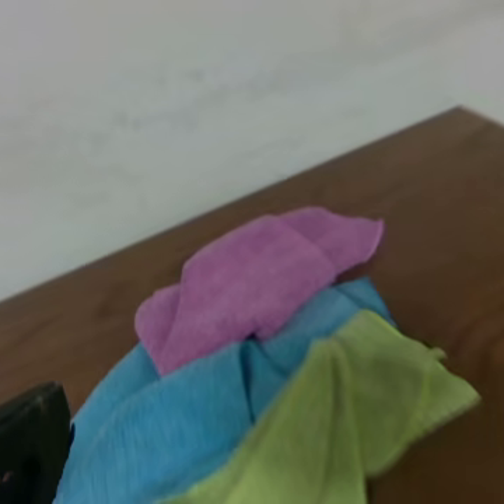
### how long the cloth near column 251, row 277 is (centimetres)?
Around 25.4 cm.

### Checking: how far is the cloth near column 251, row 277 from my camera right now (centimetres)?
Around 41.3 cm.

